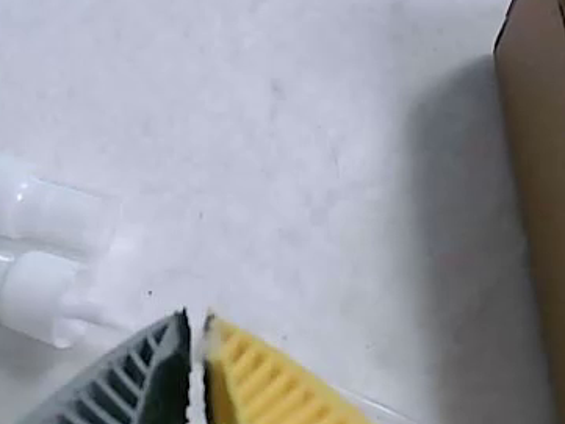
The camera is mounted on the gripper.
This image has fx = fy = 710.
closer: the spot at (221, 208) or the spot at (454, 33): the spot at (221, 208)
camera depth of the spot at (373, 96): 284 millimeters
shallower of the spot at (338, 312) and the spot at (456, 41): the spot at (338, 312)
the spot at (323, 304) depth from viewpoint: 241 millimeters
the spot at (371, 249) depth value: 252 millimeters
